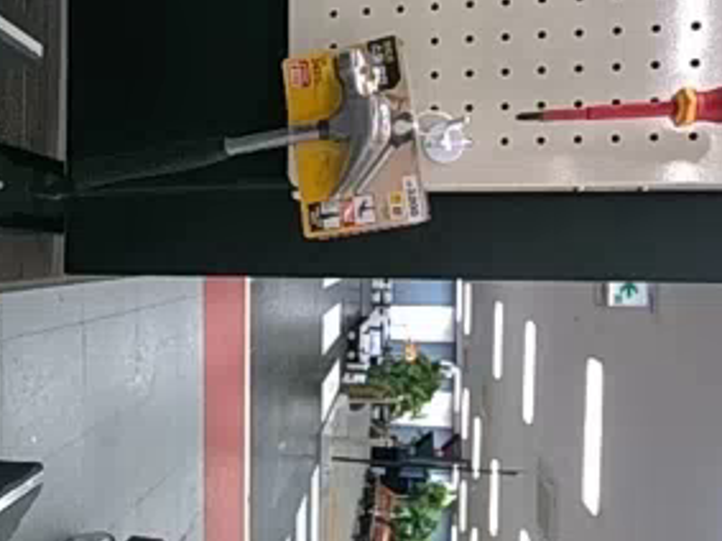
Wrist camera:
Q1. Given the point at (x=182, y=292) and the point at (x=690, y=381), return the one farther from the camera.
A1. The point at (x=690, y=381).

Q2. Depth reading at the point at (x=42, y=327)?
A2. About 1.60 meters.

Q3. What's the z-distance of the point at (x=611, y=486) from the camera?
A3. About 3.75 meters.

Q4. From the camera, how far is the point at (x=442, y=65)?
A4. About 0.48 meters.

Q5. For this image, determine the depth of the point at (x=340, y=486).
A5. About 5.52 meters.

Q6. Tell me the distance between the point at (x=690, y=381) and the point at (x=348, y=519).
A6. About 3.45 meters.

